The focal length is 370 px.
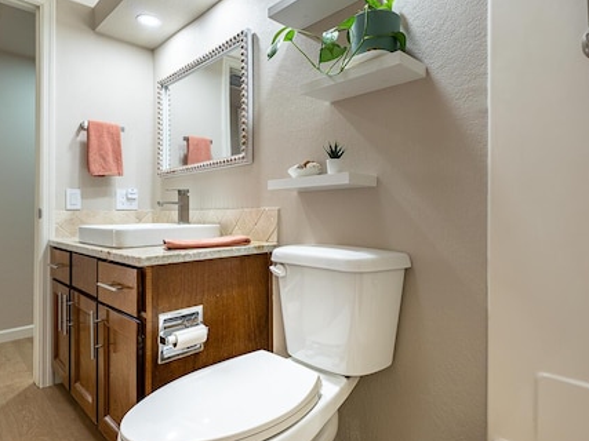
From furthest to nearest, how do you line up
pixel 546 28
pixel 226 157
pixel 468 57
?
pixel 226 157 → pixel 468 57 → pixel 546 28

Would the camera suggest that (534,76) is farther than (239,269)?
No

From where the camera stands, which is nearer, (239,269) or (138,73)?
(239,269)

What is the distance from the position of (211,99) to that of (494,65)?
55.6 inches

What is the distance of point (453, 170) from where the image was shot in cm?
101

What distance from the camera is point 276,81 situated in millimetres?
1594

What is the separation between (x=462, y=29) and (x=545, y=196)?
516 mm

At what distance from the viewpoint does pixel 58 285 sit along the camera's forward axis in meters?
1.95

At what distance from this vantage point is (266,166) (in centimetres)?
164

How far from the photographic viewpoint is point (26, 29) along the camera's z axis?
2.59 metres

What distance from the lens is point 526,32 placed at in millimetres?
862

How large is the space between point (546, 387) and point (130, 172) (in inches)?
91.8

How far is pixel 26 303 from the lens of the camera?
293 centimetres

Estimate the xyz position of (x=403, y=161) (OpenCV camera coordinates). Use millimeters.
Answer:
(344, -182, 1131)

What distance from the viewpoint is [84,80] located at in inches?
87.0

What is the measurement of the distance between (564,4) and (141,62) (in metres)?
2.30

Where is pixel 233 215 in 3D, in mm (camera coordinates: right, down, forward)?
(-283, -22, 1810)

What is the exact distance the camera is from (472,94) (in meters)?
0.97

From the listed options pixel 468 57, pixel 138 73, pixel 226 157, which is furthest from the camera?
pixel 138 73

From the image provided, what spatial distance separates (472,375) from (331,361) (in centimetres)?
40

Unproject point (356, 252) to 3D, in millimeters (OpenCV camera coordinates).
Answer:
(191, 98, 1101)

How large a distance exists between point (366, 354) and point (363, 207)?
476mm

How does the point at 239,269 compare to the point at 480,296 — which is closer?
the point at 480,296
